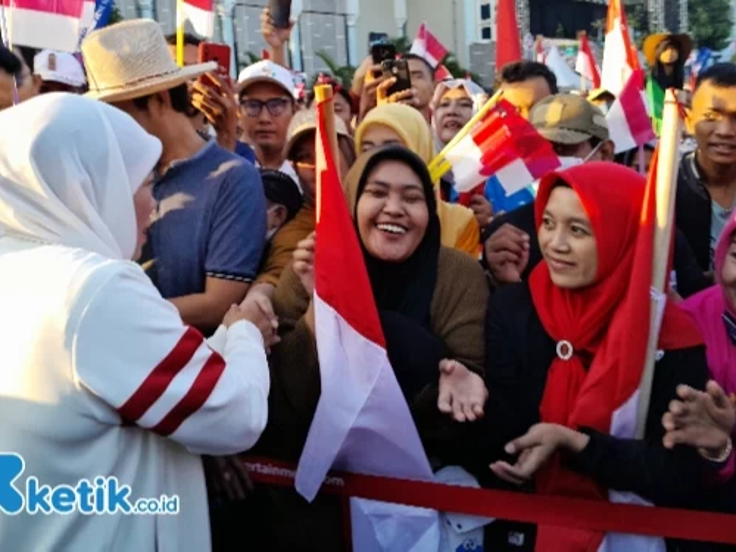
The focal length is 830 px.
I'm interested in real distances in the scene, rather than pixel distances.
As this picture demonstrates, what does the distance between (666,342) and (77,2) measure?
349cm

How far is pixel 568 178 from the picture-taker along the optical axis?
2523 mm

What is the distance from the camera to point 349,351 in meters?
2.51

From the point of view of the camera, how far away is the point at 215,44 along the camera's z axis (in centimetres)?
460

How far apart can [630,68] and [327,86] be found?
3477mm

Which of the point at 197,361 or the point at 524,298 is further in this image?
the point at 524,298

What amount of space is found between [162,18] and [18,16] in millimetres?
30554

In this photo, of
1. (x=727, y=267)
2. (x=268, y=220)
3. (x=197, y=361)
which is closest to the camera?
(x=197, y=361)

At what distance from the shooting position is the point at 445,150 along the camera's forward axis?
3.32 metres

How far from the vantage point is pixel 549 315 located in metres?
2.54

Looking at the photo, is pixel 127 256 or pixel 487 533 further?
pixel 487 533

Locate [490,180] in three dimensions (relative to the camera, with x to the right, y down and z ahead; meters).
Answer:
(0.57, -0.45, 3.88)

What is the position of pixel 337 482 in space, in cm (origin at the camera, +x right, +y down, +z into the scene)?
(-10, 66, 266)

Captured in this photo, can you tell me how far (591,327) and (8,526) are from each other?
5.36 ft

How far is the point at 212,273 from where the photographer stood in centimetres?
293

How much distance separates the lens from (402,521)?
258 cm

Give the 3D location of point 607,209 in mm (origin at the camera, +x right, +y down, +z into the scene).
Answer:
(713, -198, 2482)

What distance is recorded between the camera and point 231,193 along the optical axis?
2.96 meters

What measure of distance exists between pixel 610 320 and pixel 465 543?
0.82 m

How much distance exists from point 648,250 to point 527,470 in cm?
71

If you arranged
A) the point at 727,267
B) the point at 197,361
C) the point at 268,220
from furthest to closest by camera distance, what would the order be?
the point at 268,220 → the point at 727,267 → the point at 197,361

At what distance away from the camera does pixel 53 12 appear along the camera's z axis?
14.5 ft

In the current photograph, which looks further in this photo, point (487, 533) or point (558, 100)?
point (558, 100)
